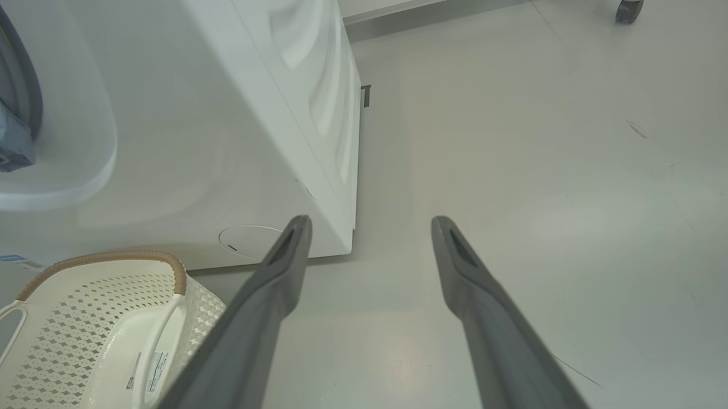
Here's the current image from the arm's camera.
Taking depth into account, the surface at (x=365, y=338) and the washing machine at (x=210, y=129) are 31.0cm apart.
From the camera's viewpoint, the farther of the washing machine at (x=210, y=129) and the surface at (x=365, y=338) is the surface at (x=365, y=338).
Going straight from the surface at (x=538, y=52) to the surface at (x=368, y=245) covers 60.6cm.
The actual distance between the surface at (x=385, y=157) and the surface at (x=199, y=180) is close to 38.2cm.
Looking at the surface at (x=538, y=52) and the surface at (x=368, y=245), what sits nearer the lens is the surface at (x=368, y=245).
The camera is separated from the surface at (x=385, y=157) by 62.0cm.
